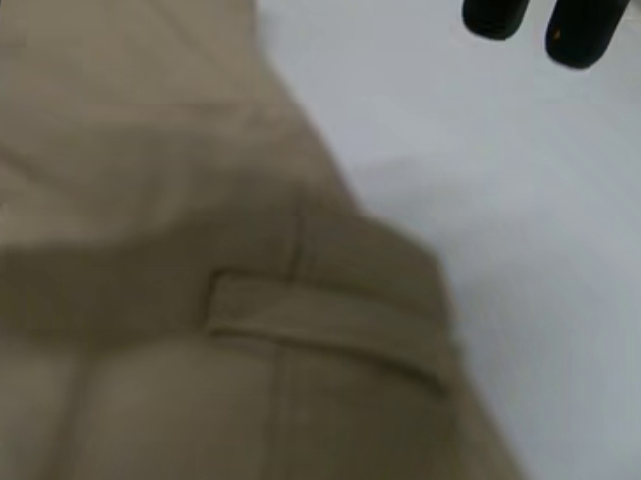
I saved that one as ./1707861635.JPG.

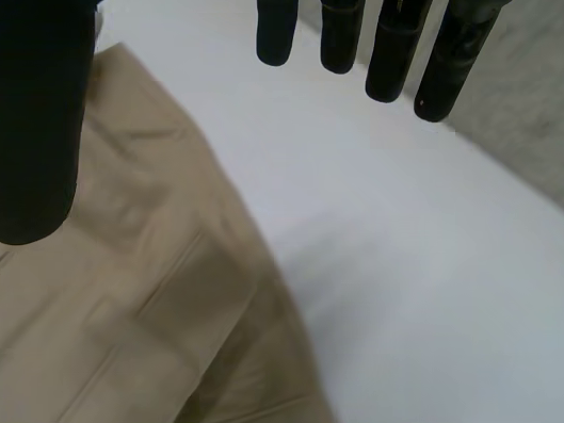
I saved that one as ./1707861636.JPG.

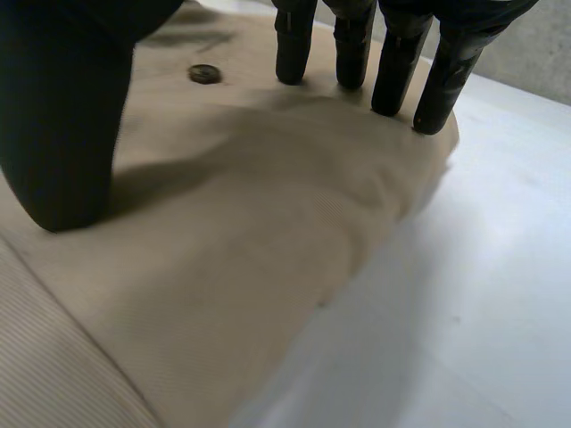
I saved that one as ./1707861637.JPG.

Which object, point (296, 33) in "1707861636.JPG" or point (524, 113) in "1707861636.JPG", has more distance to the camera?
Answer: Point (296, 33) in "1707861636.JPG".
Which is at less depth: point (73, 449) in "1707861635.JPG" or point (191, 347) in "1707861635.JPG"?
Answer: Point (73, 449) in "1707861635.JPG".
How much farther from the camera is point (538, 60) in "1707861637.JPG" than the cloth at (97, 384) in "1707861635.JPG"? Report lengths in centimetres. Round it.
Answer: 30 centimeters.
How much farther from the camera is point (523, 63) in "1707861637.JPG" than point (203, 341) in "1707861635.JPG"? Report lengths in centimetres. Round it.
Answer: 30 centimeters.
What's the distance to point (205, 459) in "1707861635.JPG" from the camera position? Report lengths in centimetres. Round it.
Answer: 19 centimeters.
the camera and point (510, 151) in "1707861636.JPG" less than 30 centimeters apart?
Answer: No.
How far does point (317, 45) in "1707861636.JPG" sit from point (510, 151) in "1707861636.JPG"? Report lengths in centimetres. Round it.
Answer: 34 centimeters.
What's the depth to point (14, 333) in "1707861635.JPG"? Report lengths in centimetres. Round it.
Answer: 20 centimeters.
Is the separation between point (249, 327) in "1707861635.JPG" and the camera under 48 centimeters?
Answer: Yes.
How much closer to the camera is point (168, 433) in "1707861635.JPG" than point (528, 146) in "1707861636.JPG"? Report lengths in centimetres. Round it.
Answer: 39 centimeters.
